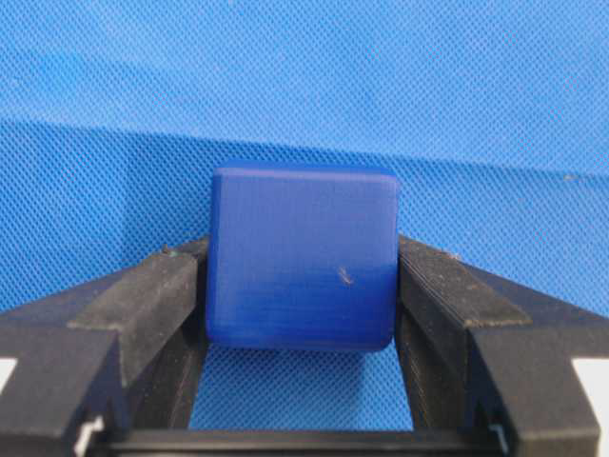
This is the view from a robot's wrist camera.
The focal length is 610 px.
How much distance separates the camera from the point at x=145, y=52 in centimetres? 17.1 cm
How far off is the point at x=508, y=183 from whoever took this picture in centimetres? 17.6 cm
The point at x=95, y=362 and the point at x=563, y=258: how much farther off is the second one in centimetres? 8.7 cm
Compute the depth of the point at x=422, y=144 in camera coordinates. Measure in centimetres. 17.5 cm
